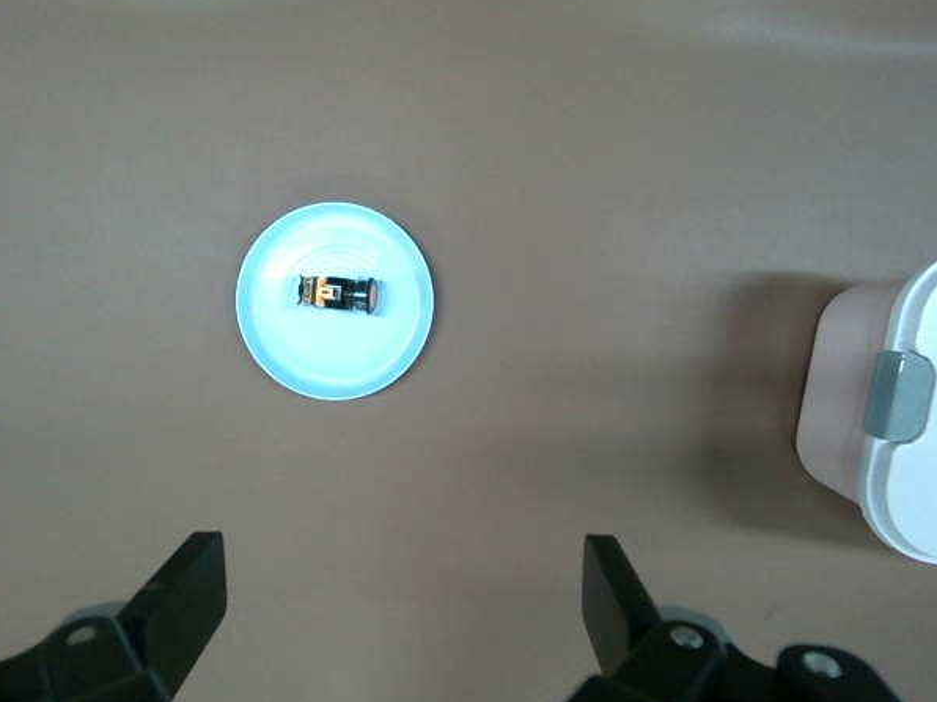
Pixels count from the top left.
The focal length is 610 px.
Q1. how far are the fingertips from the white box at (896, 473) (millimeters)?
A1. It measures 440mm.

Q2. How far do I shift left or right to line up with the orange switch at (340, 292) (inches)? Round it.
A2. It comes to 3in to the left.

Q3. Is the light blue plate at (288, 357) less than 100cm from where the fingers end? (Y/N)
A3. Y

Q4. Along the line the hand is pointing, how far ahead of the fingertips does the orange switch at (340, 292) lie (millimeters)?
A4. 396mm more.

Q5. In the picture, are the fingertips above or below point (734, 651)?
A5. In the picture, the fingertips are above point (734, 651).

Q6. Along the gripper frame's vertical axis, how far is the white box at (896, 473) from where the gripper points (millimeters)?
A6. Move the gripper 60mm down.

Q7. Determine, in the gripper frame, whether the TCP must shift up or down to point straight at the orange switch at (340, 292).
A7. You'd move up.

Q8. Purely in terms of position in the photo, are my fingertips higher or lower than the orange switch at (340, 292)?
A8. In the photo, the fingertips appear lower than the orange switch at (340, 292).

